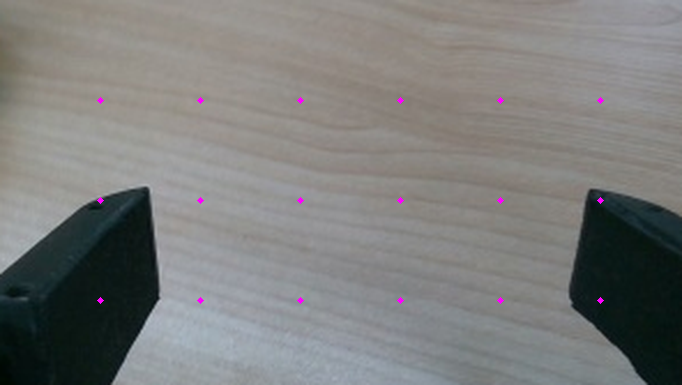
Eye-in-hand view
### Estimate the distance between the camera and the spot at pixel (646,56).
The depth is 19.5 cm.

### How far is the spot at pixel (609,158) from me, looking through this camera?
About 17.0 cm from the camera.

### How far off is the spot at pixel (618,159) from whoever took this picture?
It's roughly 17.0 cm from the lens.

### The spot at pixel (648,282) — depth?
Estimated at 8.0 cm.

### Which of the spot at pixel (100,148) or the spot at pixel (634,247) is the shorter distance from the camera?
The spot at pixel (634,247), by the look of it.

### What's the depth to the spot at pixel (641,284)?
8.1 cm.

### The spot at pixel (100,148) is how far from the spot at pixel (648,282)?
They're about 16.7 cm apart.

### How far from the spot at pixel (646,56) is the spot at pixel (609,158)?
About 5.5 cm, straight-line.

